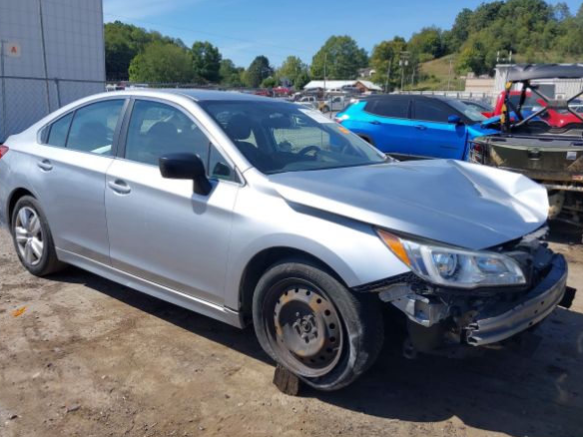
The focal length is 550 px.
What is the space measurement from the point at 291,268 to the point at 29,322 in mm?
2299

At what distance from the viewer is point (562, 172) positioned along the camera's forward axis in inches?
246

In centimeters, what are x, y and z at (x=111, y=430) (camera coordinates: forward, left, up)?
(284, 93, -109)

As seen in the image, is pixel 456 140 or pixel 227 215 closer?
pixel 227 215

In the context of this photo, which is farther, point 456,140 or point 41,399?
point 456,140

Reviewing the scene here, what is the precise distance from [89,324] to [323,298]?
6.76 feet

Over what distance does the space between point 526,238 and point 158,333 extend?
254 centimetres

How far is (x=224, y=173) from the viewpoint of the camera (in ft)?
11.2

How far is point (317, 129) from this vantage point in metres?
4.25

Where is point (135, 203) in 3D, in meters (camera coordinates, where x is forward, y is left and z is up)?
(3.75, 1.06, 0.10)

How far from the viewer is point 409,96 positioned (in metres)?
10.4

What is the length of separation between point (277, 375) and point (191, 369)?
1.94 ft

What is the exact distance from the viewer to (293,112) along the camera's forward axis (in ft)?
14.1

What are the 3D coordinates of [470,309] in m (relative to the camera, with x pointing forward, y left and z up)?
(2.73, -0.88, -0.45)

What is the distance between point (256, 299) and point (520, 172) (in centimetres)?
451

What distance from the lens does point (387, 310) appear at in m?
3.01

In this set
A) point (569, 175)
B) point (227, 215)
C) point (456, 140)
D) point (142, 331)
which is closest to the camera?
point (227, 215)

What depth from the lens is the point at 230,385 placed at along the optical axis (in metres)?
3.31

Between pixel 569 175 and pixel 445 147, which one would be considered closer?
pixel 569 175

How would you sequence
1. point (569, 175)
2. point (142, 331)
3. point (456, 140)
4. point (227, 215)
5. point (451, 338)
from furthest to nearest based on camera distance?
point (456, 140) → point (569, 175) → point (142, 331) → point (227, 215) → point (451, 338)

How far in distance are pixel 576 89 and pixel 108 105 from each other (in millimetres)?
33784

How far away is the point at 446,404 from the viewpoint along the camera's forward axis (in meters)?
3.16

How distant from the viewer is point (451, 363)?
3642 millimetres
